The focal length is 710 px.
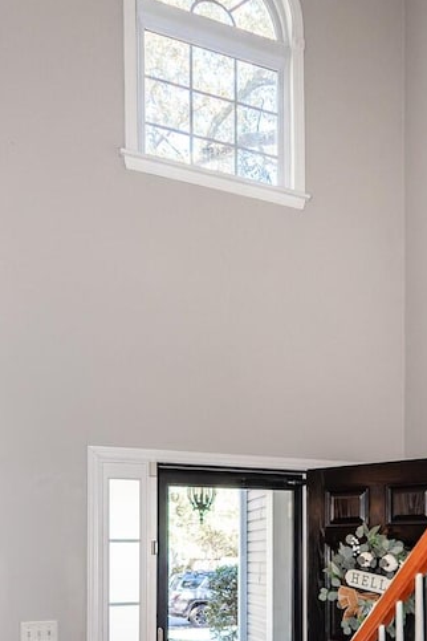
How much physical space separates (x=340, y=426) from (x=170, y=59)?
234cm

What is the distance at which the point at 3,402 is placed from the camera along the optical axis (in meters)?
3.49

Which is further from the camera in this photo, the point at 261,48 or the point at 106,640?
the point at 261,48

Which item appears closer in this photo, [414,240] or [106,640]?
[106,640]

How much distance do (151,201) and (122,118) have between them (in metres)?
0.45

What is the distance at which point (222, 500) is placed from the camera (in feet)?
13.0

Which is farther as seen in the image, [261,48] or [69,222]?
[261,48]

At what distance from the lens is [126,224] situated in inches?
153

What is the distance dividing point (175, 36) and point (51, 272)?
167cm

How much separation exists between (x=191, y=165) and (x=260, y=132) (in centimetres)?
63

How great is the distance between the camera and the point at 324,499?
387 cm

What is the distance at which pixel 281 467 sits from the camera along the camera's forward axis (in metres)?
3.94

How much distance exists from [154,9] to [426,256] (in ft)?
6.84

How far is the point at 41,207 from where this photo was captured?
376cm

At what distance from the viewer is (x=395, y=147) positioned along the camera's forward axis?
459 cm

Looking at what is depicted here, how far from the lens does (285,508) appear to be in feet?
13.3

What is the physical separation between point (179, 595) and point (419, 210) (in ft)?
8.69

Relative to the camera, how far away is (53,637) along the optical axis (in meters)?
3.34

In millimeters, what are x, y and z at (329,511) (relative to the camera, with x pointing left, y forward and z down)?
(-650, 3831, 1070)

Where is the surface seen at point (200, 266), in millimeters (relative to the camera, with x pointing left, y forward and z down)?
(61, 4003, -284)

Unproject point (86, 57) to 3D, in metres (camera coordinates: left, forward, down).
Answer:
(0.64, 3.99, -1.34)
